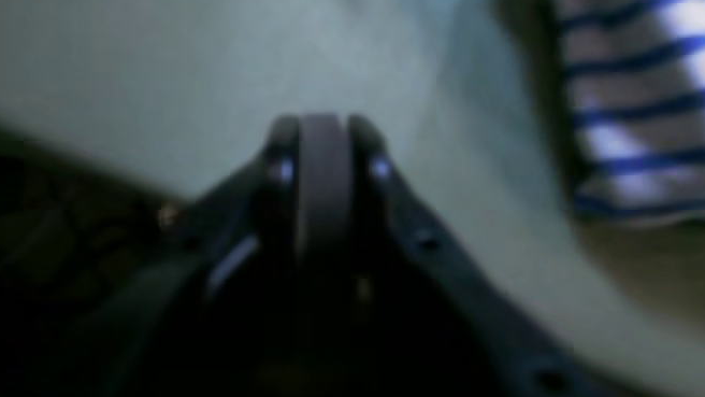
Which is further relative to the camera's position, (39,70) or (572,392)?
(39,70)

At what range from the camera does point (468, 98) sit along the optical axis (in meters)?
0.23

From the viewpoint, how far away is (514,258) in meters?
0.22

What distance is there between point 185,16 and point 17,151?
0.256 ft

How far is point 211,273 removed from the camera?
0.257 ft

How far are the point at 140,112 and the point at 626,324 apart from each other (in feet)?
0.64

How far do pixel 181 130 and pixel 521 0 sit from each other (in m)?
0.15

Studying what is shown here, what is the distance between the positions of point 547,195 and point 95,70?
17.5 cm

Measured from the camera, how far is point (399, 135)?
0.22m

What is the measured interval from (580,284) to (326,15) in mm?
141

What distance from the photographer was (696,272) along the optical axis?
0.24m

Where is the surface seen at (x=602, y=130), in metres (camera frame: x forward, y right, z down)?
(0.225, 0.092, -0.025)

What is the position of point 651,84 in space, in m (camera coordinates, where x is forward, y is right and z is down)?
(0.215, 0.106, -0.041)

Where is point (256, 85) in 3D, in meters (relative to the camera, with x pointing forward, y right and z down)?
(0.215, -0.036, -0.042)

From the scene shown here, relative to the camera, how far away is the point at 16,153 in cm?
19.9

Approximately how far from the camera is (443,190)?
0.22 metres

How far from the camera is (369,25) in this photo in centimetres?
23.2

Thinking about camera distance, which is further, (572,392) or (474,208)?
(474,208)

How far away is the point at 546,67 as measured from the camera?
24.5 cm

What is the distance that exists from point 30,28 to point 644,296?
248mm

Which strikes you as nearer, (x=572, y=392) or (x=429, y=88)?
(x=572, y=392)
